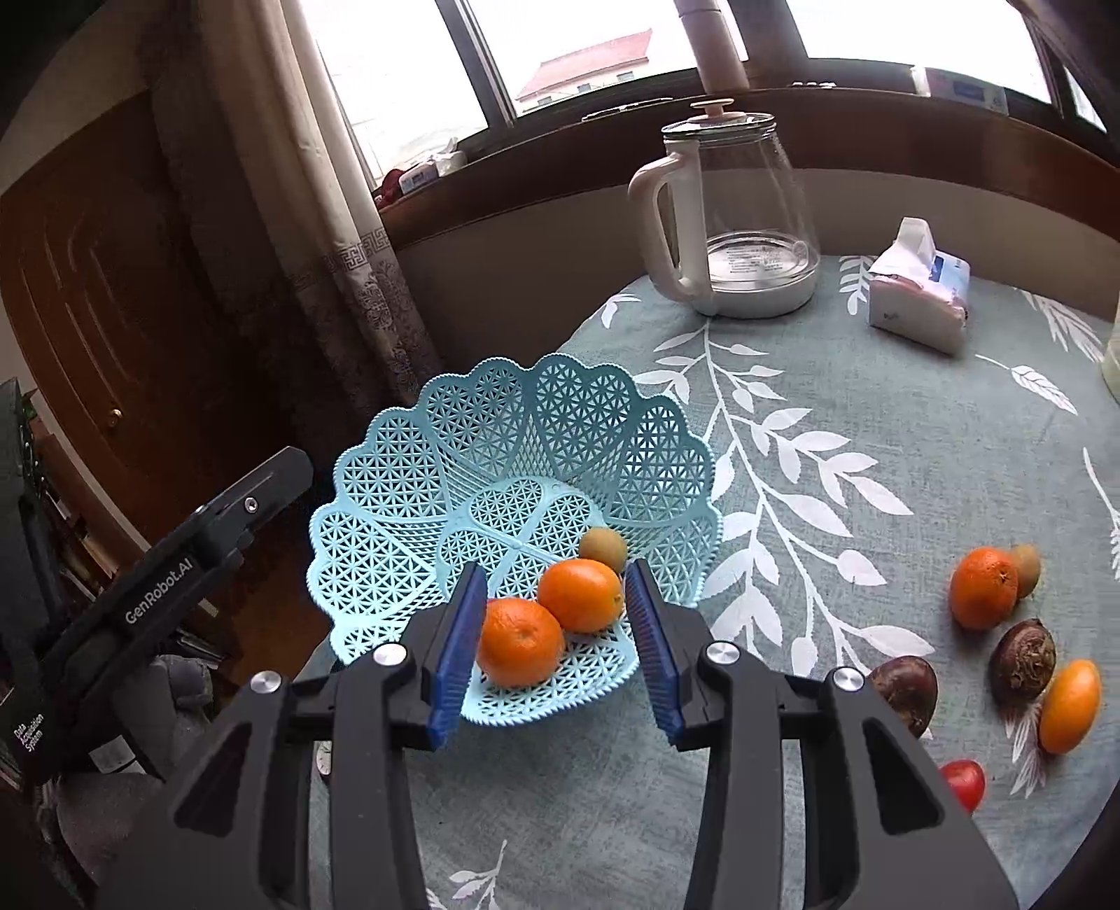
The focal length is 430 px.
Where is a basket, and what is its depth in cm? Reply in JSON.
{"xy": [507, 459], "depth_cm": 29.2}
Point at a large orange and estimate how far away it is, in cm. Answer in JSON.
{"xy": [581, 592], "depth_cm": 18.4}
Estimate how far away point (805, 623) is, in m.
0.168
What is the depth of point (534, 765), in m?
0.159
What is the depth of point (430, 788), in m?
0.159
